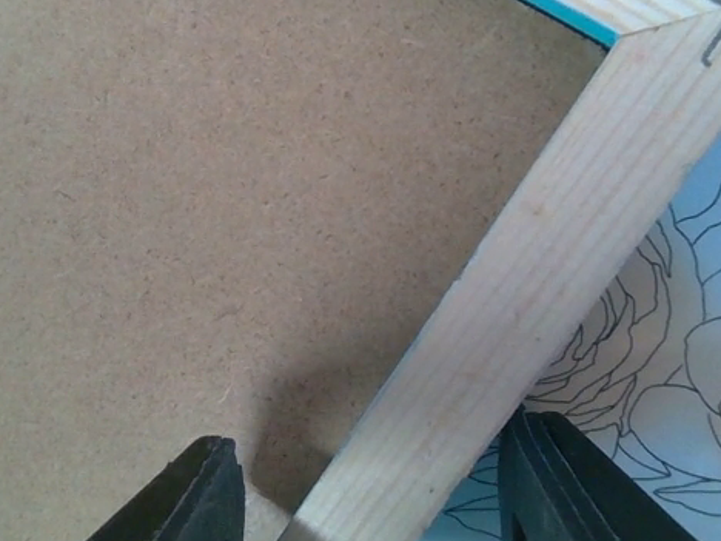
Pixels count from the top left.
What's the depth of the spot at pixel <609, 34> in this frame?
approx. 7.8 cm
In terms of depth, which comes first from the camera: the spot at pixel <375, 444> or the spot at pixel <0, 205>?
the spot at pixel <375, 444>
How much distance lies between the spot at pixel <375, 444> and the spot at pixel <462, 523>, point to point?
approx. 2.7 cm
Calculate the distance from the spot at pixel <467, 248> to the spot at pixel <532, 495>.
approx. 3.5 cm
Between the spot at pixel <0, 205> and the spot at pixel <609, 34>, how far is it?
approx. 10.8 cm
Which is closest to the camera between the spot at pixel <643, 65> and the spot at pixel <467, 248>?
the spot at pixel <643, 65>
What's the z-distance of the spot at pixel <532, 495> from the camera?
approx. 7.9 cm
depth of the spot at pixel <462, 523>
approx. 10.4 cm
